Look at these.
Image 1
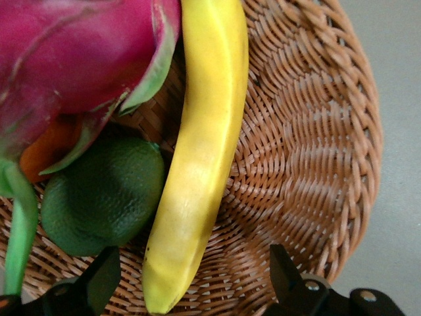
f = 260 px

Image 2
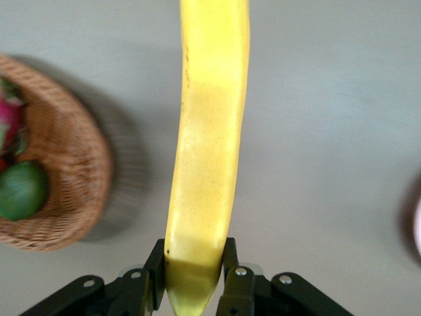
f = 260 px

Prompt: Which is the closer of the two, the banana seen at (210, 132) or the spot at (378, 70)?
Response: banana seen at (210, 132)

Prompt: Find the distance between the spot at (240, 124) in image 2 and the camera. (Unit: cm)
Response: 13.2

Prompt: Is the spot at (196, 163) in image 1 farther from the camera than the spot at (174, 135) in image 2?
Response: no

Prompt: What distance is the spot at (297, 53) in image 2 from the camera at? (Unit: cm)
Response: 32.5

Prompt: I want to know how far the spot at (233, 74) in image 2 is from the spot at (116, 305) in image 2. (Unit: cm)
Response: 11.0

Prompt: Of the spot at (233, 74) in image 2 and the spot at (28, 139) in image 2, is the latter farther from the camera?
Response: yes

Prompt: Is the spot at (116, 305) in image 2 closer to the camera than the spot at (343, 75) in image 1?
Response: yes

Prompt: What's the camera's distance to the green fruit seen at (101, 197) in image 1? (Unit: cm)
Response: 14.0

